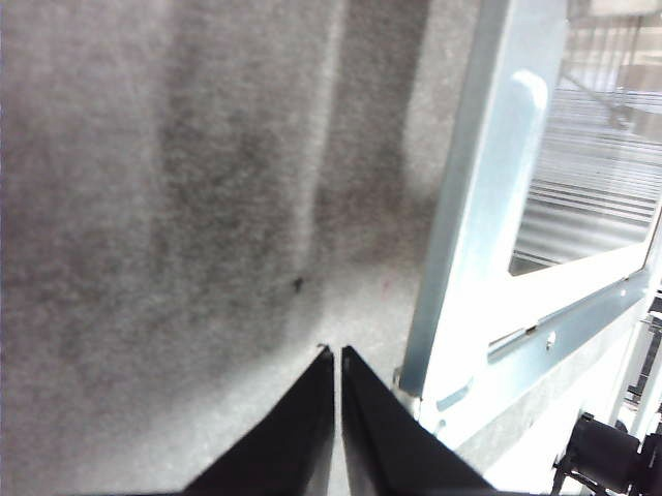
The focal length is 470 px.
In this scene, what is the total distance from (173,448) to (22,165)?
0.237 ft

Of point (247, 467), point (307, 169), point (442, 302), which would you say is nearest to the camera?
point (247, 467)

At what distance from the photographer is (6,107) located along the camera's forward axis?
0.230 ft

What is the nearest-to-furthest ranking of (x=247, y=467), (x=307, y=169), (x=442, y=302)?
(x=247, y=467), (x=442, y=302), (x=307, y=169)

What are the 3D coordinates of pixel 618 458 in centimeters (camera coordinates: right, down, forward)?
(28.8, 21.7, 48.6)

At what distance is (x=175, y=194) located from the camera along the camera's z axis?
0.094 m

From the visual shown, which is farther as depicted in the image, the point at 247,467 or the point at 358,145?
the point at 358,145

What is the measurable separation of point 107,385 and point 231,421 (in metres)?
0.038

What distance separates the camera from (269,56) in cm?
10.1

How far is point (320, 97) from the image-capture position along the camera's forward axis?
0.114 m

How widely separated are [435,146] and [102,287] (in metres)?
0.110

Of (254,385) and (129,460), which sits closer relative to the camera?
(129,460)

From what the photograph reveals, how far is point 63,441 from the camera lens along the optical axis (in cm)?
9.1

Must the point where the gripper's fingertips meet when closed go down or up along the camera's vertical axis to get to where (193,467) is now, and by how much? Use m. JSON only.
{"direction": "down", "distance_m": 0.025}

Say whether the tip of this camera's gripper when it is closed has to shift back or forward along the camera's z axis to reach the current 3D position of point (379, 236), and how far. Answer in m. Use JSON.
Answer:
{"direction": "forward", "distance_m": 0.024}

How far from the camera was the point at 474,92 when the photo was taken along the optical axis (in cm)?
8.9

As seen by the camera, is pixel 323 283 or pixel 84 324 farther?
pixel 323 283

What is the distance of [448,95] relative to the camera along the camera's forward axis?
0.498 ft

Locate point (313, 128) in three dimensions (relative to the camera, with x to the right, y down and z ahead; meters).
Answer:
(-0.006, -0.029, 0.115)

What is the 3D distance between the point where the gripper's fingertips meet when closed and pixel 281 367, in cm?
1.9

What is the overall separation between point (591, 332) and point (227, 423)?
167 mm

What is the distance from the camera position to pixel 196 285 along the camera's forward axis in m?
0.103

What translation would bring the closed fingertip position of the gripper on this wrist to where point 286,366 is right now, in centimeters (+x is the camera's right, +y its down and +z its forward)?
(-1.6, 0.4, 1.0)

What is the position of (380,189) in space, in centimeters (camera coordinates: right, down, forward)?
(1.2, -1.8, 14.1)

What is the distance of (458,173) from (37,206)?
0.243ft

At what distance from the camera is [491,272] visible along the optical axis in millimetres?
107

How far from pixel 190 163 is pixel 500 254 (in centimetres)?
7.0
